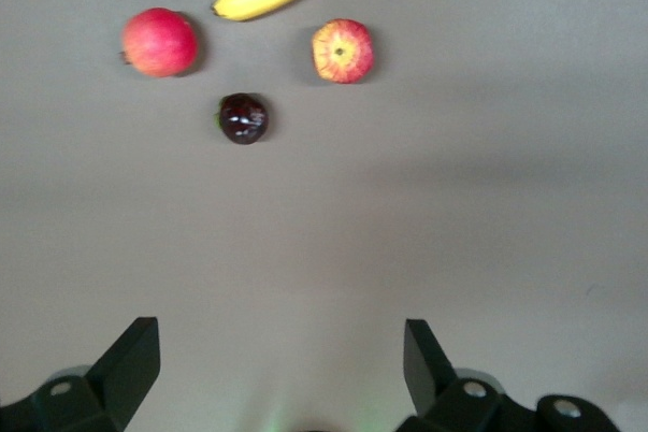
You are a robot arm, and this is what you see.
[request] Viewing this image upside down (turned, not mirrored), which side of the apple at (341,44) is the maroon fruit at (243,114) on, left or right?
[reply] right
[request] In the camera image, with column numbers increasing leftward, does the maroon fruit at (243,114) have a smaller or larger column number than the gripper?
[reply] larger
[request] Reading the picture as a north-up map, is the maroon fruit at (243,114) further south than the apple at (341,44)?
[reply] yes
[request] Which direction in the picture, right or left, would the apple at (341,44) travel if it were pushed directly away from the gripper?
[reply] right
